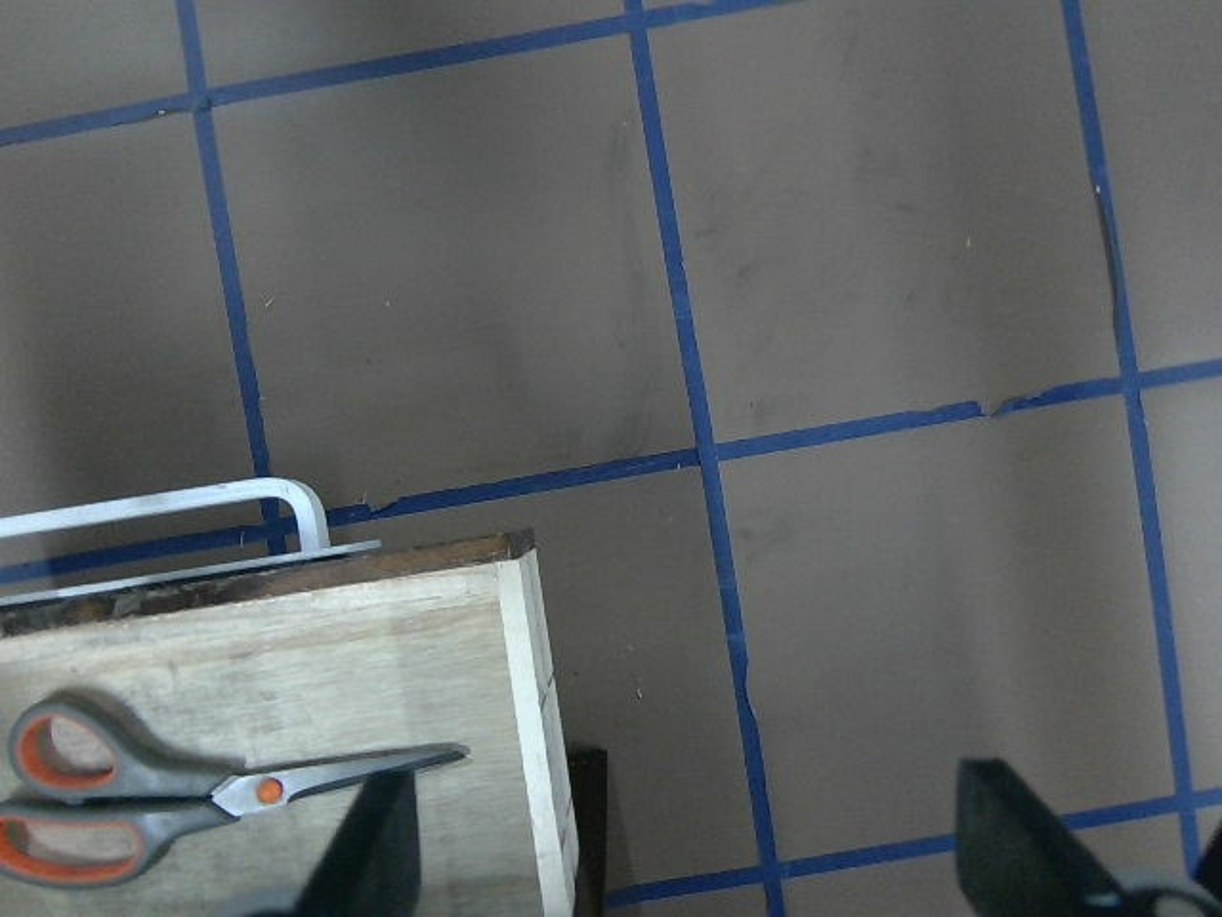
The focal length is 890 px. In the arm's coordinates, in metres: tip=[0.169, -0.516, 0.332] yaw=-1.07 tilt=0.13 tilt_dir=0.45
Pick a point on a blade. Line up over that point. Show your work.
Blade: at (243, 793)
Spot straight below the gripper: (639, 581)
Error right in the image ≈ -0.170 m
Error up in the image ≈ -0.070 m
Image right, in the arm's axes = (cos(yaw), sin(yaw)) = (cos(-1.07), sin(-1.07)) = (0.480, -0.877)
Image up, in the arm's axes = (-sin(yaw), cos(yaw)) = (0.877, 0.480)
Move = error right × image right + error up × image up = -0.170 × (0.480, -0.877) + (-0.070) × (0.877, 0.480) = (-0.143, 0.115) m
New position = tip + move = (0.169, -0.516) + (-0.143, 0.115) = (0.026, -0.401) m
Distance to move = √((-0.143)² + 0.115²) = 0.184 m
Lined up already (within 0.02 m)? 0.184 ≥ 0.02, so no
